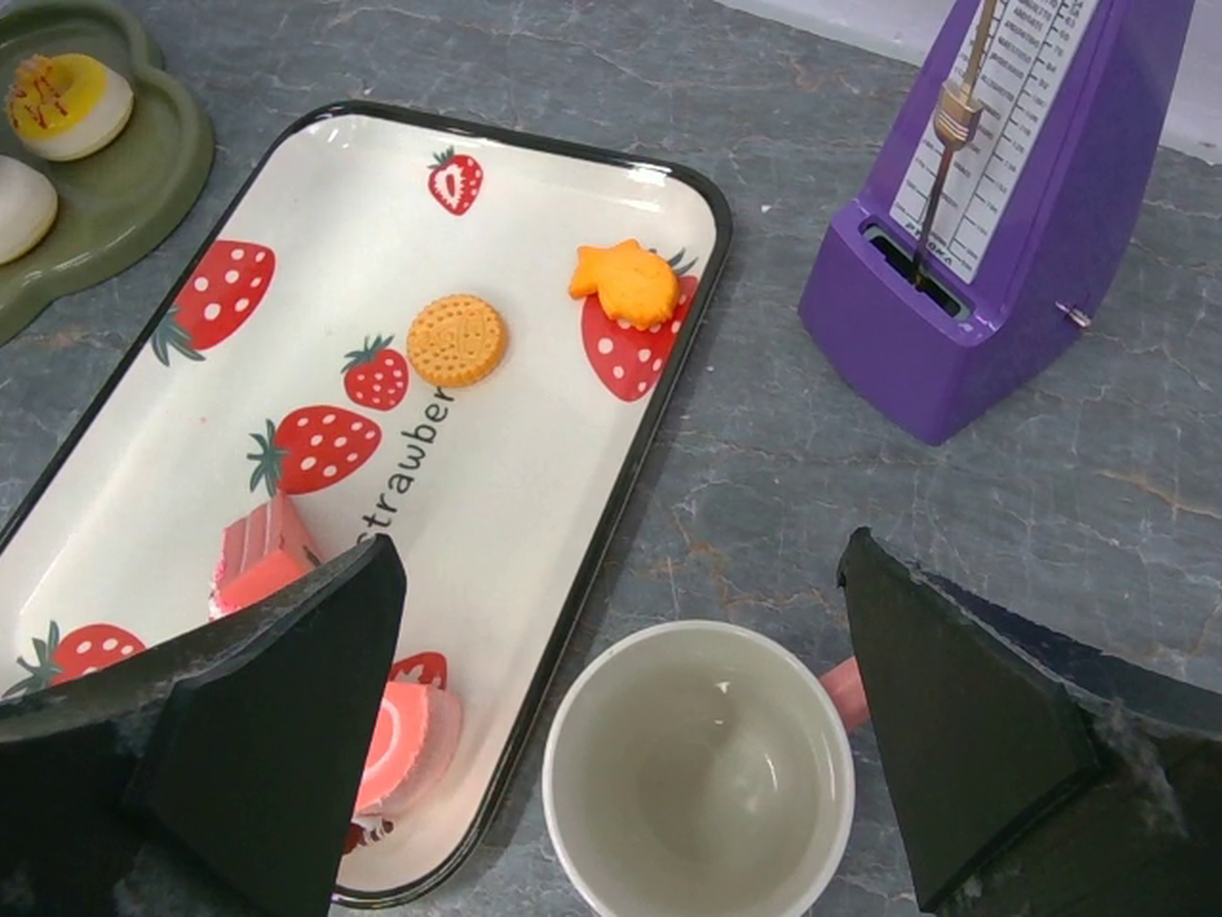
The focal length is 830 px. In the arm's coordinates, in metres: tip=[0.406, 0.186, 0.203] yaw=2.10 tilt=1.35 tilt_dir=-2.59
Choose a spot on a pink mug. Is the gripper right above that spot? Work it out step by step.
Pink mug: at (701, 767)
Where the gripper would land: (659, 670)
Error right in the picture ~ 0.010 m
Error up in the picture ~ -0.021 m
Picture right, in the arm's axes = (cos(yaw), sin(yaw)) = (cos(2.10), sin(2.10)) = (-0.505, 0.863)
Picture up, in the arm's axes = (-sin(yaw), cos(yaw)) = (-0.863, -0.505)
Move = error right * picture right + error up * picture up = 0.010 * (-0.505, 0.863) + (-0.021) * (-0.863, -0.505) = (0.013, 0.019) m
Goal = tip + move = (0.406, 0.186) + (0.013, 0.019) = (0.419, 0.205) m
Length of the move = sqrt(0.013**2 + 0.019**2) = 0.023 m
Lined up (within 0.02 m)? 0.023 >= 0.02, so no
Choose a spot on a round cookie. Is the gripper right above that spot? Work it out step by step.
Round cookie: at (457, 339)
Where the gripper would land: (659, 670)
Error right in the picture ~ -0.098 m
Error up in the picture ~ 0.173 m
Picture right, in the arm's axes = (cos(yaw), sin(yaw)) = (cos(2.10), sin(2.10)) = (-0.505, 0.863)
Picture up, in the arm's axes = (-sin(yaw), cos(yaw)) = (-0.863, -0.505)
Move = error right * picture right + error up * picture up = -0.098 * (-0.505, 0.863) + 0.173 * (-0.863, -0.505) = (-0.100, -0.172) m
Goal = tip + move = (0.406, 0.186) + (-0.100, -0.172) = (0.306, 0.014) m
Length of the move = sqrt((-0.100)**2 + (-0.172)**2) = 0.199 m
Lined up (within 0.02 m)? 0.199 >= 0.02, so no
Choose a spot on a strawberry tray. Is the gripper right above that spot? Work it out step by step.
Strawberry tray: at (495, 461)
Where the gripper would land: (659, 670)
Error right in the picture ~ -0.078 m
Error up in the picture ~ 0.113 m
Picture right, in the arm's axes = (cos(yaw), sin(yaw)) = (cos(2.10), sin(2.10)) = (-0.505, 0.863)
Picture up, in the arm's axes = (-sin(yaw), cos(yaw)) = (-0.863, -0.505)
Move = error right * picture right + error up * picture up = -0.078 * (-0.505, 0.863) + 0.113 * (-0.863, -0.505) = (-0.058, -0.124) m
Goal = tip + move = (0.406, 0.186) + (-0.058, -0.124) = (0.348, 0.062) m
Length of the move = sqrt((-0.058)**2 + (-0.124)**2) = 0.137 m
Lined up (within 0.02 m)? 0.137 >= 0.02, so no
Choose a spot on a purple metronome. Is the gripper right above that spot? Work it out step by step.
Purple metronome: at (991, 213)
Where the gripper would land: (659, 670)
Error right in the picture ~ 0.115 m
Error up in the picture ~ 0.145 m
Picture right, in the arm's axes = (cos(yaw), sin(yaw)) = (cos(2.10), sin(2.10)) = (-0.505, 0.863)
Picture up, in the arm's axes = (-sin(yaw), cos(yaw)) = (-0.863, -0.505)
Move = error right * picture right + error up * picture up = 0.115 * (-0.505, 0.863) + 0.145 * (-0.863, -0.505) = (-0.183, 0.026) m
Goal = tip + move = (0.406, 0.186) + (-0.183, 0.026) = (0.223, 0.212) m
Length of the move = sqrt((-0.183)**2 + 0.026**2) = 0.185 m
Lined up (within 0.02 m)? 0.185 >= 0.02, so no
